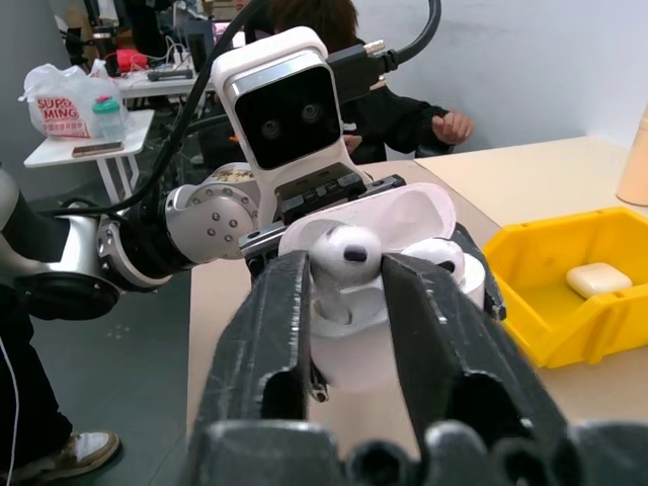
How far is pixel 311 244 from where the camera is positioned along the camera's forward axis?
11.3 cm

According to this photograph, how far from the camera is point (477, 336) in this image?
64mm

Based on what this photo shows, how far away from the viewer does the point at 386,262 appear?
0.342 ft

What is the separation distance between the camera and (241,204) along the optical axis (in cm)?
25.5

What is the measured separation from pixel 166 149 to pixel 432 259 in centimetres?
17.0

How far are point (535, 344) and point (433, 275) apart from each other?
0.275m

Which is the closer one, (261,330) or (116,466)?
(261,330)

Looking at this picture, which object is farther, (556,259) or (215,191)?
(556,259)

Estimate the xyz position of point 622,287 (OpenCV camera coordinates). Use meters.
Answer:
(0.278, 0.041, 0.365)

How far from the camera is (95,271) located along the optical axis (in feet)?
0.904

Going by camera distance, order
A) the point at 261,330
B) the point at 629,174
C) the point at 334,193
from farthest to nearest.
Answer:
the point at 629,174
the point at 334,193
the point at 261,330

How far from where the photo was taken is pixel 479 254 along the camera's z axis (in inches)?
5.19

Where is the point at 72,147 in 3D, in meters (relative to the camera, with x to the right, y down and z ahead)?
(-0.909, -0.350, 1.459)

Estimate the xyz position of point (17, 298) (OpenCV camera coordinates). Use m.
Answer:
(-0.209, 0.039, 0.274)

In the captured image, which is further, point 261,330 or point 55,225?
point 55,225

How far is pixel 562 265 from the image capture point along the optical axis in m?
0.393

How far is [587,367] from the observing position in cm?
31.2

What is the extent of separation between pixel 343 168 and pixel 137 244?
17.1 cm

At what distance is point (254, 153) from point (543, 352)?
0.851 feet

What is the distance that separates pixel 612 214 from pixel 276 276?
419 mm

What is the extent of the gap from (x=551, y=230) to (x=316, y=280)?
33.6 centimetres

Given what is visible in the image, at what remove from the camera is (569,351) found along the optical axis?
294 millimetres

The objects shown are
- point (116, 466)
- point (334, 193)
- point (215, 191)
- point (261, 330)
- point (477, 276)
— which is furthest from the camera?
point (116, 466)
